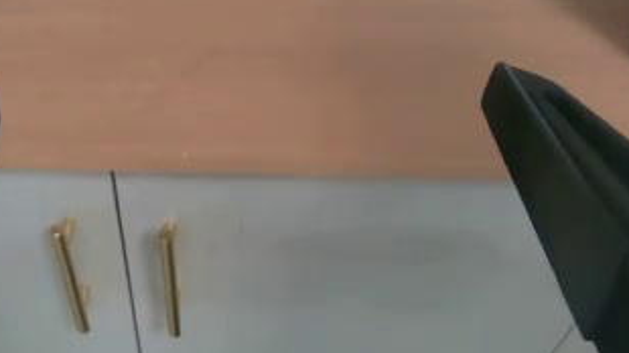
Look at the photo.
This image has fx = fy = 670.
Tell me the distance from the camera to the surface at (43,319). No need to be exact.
Somewhere near 62 centimeters.
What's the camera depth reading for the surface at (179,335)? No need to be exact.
I'd say 66 centimeters.
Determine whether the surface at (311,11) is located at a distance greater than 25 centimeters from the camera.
yes
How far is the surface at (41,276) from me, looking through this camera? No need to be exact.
It's 55 centimeters away.
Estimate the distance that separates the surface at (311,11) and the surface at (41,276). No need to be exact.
Approximately 33 centimeters.
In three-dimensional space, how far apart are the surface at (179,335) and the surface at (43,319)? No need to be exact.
My estimate is 13 centimeters.
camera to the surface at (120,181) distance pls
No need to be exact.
Approximately 45 centimeters.
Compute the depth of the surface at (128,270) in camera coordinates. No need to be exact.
That's 55 centimeters.
